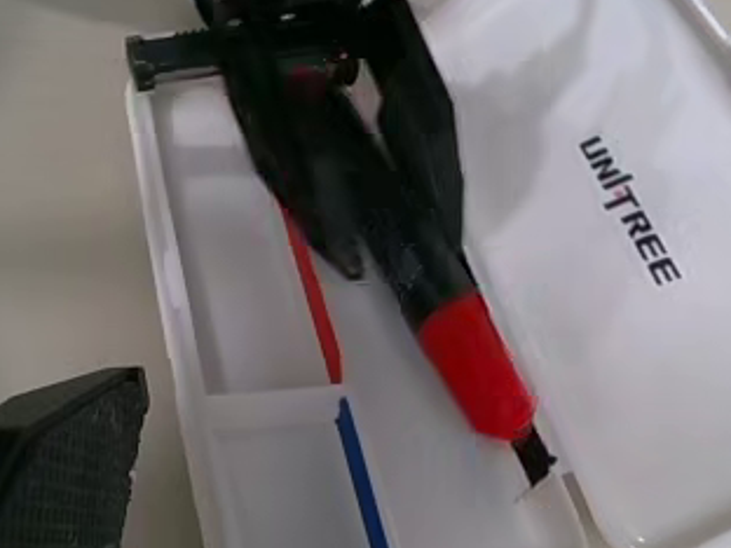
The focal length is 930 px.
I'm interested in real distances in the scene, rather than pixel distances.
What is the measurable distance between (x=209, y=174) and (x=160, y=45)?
4.4 cm

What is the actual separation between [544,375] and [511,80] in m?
0.094

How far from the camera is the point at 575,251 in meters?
0.259

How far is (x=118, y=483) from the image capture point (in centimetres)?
9.5

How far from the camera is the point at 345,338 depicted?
0.835 ft

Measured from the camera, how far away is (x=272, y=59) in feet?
0.782

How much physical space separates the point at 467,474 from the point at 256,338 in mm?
67

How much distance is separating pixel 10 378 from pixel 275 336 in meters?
0.067

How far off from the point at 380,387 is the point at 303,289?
34 millimetres

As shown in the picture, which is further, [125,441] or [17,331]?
[17,331]

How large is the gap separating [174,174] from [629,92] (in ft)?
0.431

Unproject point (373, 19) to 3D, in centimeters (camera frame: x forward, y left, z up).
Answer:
(25.2, -0.2, 6.8)

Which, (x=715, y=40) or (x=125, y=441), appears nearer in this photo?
(x=125, y=441)

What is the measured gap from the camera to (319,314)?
24.8cm

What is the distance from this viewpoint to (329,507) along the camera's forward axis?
0.756ft

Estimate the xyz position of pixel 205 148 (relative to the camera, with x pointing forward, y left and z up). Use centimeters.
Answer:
(27.6, 4.7, 3.7)

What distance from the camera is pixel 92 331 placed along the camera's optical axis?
24.2 centimetres

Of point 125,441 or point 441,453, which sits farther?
point 441,453

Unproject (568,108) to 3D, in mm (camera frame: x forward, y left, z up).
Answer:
(273, -60, 48)

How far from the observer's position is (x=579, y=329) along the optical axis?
9.88 inches

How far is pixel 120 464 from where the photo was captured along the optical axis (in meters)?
0.096
